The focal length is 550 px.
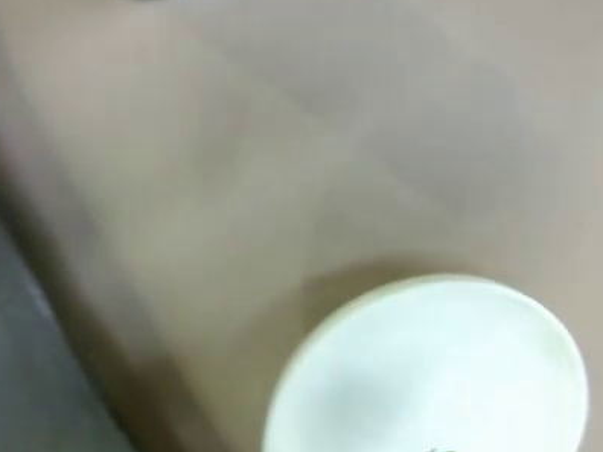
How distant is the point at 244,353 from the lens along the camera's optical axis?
20.6cm

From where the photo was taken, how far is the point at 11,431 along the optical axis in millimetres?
187

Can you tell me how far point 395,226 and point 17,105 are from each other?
0.482ft

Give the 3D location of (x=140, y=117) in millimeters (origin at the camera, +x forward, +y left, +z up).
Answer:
(186, 55, 39)

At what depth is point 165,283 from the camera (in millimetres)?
196

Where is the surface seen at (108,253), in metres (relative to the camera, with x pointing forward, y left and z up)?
(0.190, 0.069, -0.009)

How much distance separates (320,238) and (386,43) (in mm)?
78

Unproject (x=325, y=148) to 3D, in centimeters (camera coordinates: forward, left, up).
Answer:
(20.1, -0.9, 2.8)

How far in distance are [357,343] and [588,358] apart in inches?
5.20

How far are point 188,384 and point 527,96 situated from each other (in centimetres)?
18.0

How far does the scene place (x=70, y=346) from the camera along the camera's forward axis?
189 mm

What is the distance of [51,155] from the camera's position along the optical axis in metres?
0.18

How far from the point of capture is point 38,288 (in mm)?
181

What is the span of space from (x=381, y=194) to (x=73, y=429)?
0.15 m

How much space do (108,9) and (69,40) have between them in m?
0.02

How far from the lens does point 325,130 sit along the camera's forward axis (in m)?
0.20

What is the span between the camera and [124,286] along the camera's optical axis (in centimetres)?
19.3

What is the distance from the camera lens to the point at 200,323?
0.20 m
